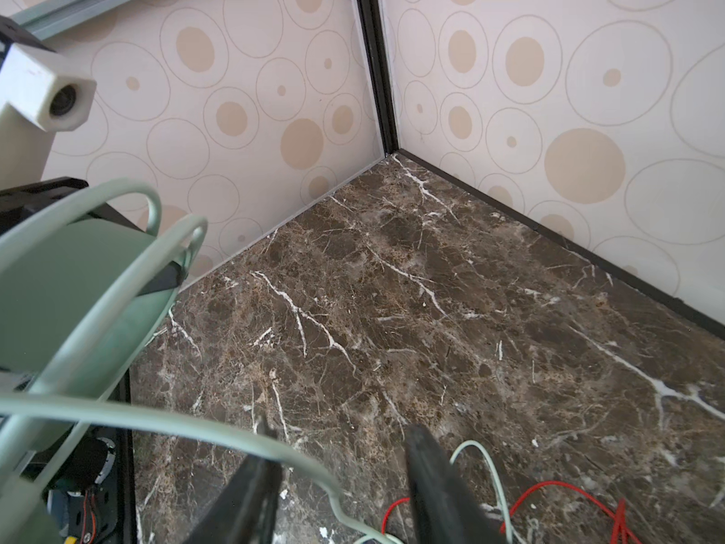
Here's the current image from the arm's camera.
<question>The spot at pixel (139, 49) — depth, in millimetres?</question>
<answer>Roughly 445 mm</answer>
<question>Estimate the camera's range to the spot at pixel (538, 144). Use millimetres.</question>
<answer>Roughly 480 mm</answer>
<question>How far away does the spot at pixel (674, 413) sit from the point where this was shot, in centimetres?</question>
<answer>Roughly 34.2 cm</answer>
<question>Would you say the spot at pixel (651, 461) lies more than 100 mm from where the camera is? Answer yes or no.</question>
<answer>Yes</answer>
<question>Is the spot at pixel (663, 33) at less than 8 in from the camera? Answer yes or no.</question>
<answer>No</answer>
